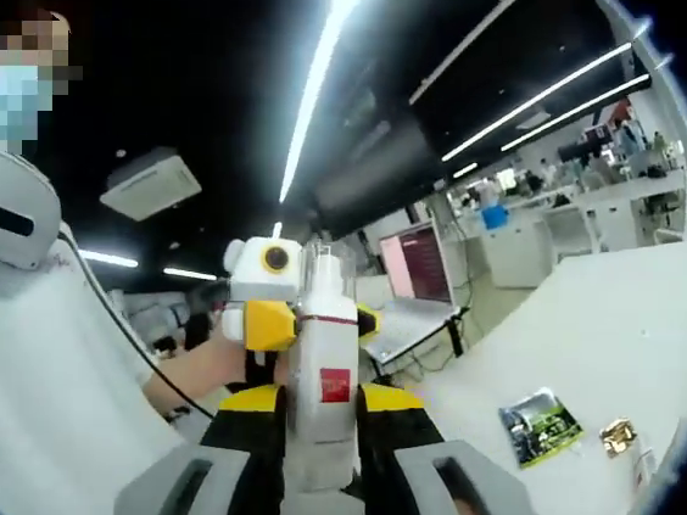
[request] Quick one: depth of the white bottle @ (324, 387)?
[reply] 9.6 cm
[request] I'd like the distance from the camera to point (291, 77).
[reply] 191.2 cm
[request] is point (318, 442) behind point (440, 133) depth-wise
Yes or no?
[reply] No
[request] How far into the scene is point (261, 314), counting from the camera?
[reply] 11.4 cm
[request] What's the straight distance from the white bottle @ (324, 387) over to point (433, 354)?
[reply] 224.3 cm
[request] Give the depth of point (433, 354) relative to the camera.
[reply] 204.2 cm
[request] Tell me the distance from the viewpoint to point (288, 67).
[reply] 178.8 cm
